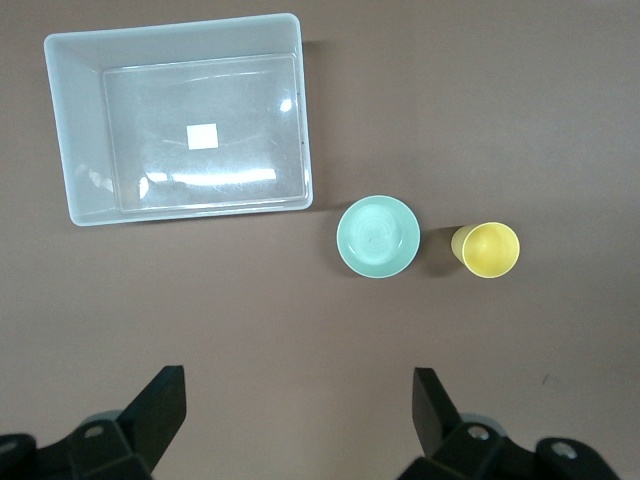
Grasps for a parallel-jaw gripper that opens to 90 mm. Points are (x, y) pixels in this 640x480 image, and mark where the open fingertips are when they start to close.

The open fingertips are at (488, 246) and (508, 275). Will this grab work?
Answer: Yes

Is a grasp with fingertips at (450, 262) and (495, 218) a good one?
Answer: Yes

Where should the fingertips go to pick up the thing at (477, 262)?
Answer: [[465, 273], [486, 216]]

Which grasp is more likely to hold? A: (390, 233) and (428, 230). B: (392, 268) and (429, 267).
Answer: A

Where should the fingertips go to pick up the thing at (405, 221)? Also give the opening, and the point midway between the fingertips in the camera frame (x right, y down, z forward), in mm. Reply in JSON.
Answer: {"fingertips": [[389, 216], [403, 197]], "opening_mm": 36, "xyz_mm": [112, -56, 589]}

